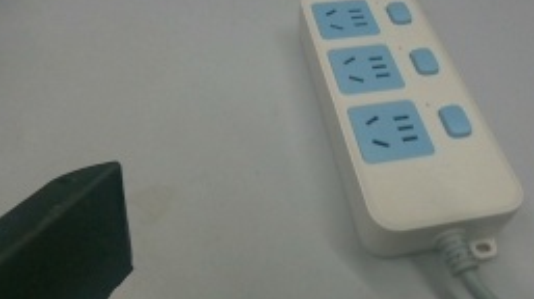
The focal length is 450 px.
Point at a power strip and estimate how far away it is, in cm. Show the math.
Pixel: (408, 119)
Edge pixels: (328, 135), (467, 93)
Size in the image = √((467 − 328)² + (135 − 93)²) = 145 px
Actual size ≈ 7.3 cm
Depth = focal length × actual size / size in the image = 450 × 7.3 / 145 = 22.7 cm
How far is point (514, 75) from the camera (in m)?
0.280
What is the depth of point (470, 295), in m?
0.196
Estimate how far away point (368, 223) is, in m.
0.190
